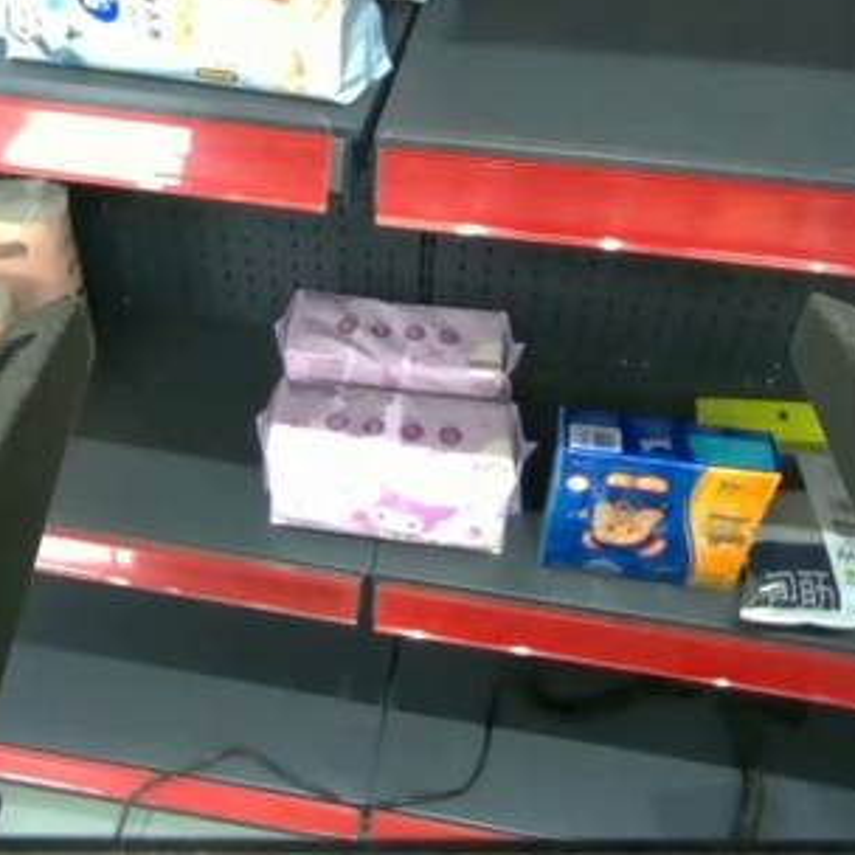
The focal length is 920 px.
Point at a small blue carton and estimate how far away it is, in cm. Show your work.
Position in the image: (656, 496)
Opposite edges: (551, 484), (762, 516)
Apparent size = √((762 - 551)² + (516 - 484)²) = 213 px
Physical size ≈ 16.0 cm
Distance = focal length × physical size / apparent size = 920 × 16.0 / 213 = 69.1 cm
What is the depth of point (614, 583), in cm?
74.9
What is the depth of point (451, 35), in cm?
56.5
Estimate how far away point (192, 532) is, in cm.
76.6
